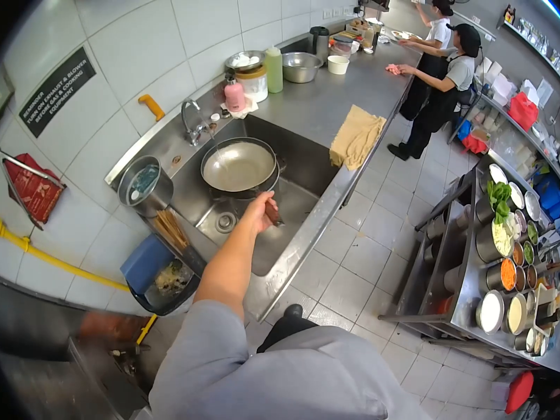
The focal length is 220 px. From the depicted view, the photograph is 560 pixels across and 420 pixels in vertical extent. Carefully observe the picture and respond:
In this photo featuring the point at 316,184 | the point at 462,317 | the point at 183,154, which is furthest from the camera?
the point at 316,184

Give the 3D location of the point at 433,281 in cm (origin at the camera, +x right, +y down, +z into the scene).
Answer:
(79.8, 37.5, 87.5)

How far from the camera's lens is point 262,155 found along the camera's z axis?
843 millimetres

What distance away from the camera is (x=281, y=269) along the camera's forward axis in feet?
1.929

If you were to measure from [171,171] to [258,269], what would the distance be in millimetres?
572

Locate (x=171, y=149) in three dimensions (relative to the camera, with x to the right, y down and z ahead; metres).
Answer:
(-0.453, -0.249, 0.789)

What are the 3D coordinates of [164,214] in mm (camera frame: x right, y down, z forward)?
(-377, 15, 629)

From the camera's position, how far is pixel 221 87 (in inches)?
32.81

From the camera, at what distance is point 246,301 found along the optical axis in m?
0.558

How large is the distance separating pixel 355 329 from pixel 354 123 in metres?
1.305

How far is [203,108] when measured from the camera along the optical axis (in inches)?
32.85

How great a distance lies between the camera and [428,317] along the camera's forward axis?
2.449 ft

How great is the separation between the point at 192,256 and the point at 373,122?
0.881 meters

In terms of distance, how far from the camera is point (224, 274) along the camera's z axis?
394 millimetres

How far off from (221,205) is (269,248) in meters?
0.321

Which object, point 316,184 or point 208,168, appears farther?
point 316,184

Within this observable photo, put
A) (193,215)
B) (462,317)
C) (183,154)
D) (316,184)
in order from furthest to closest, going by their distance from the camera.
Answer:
(316,184), (193,215), (183,154), (462,317)

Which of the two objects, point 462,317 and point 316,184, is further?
point 316,184

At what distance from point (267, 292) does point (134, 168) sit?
25.02 inches

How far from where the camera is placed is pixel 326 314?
1329mm

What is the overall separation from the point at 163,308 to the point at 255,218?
737mm

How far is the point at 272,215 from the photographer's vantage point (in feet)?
1.885
